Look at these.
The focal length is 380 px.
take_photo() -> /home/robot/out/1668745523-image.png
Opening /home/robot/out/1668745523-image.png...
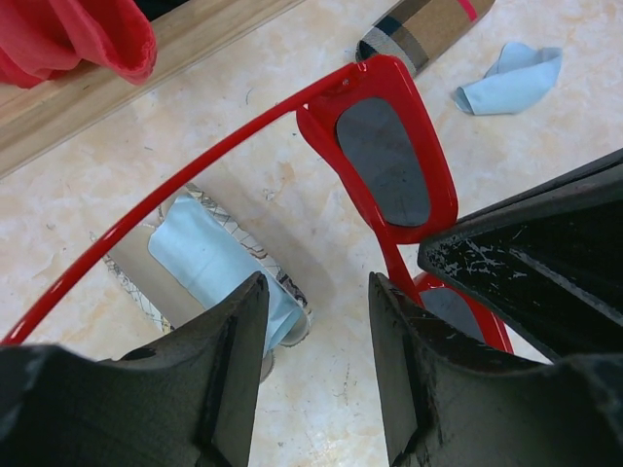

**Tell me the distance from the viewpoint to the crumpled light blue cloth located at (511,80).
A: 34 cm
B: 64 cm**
A: 34 cm

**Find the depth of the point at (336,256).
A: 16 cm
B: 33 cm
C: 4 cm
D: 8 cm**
B: 33 cm

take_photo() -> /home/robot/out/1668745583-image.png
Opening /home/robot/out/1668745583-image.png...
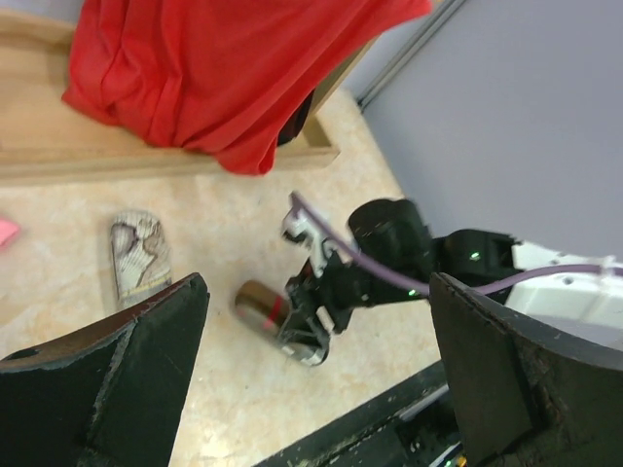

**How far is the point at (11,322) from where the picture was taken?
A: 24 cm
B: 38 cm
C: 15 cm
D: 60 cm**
B: 38 cm

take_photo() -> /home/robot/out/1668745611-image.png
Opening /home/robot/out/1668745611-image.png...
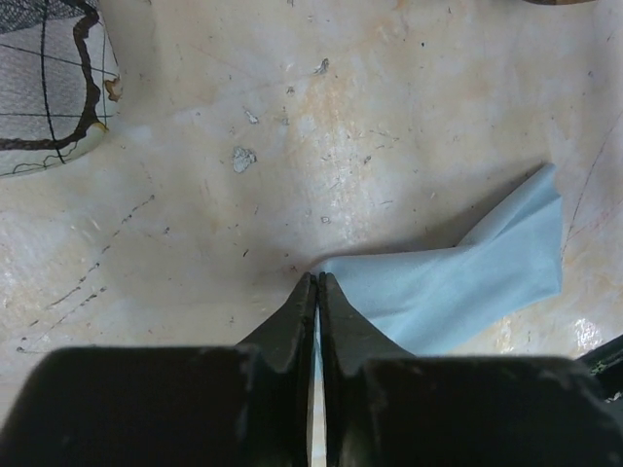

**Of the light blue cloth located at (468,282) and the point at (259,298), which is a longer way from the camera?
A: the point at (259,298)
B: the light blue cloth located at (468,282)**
B: the light blue cloth located at (468,282)

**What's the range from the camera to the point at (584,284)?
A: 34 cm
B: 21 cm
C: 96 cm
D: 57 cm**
B: 21 cm

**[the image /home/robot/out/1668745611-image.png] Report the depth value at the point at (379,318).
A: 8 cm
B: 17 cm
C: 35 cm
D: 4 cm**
B: 17 cm

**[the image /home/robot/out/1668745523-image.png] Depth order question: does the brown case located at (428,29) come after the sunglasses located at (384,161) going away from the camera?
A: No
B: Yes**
B: Yes

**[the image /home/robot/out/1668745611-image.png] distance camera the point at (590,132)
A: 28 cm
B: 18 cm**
B: 18 cm

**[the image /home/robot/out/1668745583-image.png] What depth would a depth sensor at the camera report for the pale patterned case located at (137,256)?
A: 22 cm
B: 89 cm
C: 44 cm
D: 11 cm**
C: 44 cm

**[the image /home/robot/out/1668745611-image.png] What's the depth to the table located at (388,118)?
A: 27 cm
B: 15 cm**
B: 15 cm

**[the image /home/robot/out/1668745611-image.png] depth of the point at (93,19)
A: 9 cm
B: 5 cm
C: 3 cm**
A: 9 cm

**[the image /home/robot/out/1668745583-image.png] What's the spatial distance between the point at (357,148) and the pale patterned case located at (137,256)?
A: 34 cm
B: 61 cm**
B: 61 cm

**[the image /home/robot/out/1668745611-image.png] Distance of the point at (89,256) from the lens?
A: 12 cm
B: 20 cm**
A: 12 cm

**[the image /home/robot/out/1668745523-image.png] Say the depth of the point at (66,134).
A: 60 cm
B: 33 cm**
B: 33 cm

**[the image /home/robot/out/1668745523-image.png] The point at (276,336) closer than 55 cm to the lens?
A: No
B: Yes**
B: Yes

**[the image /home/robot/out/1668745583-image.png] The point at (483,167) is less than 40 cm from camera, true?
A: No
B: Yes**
A: No

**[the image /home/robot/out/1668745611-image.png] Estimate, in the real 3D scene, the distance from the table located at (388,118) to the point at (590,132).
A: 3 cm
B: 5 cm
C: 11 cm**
C: 11 cm

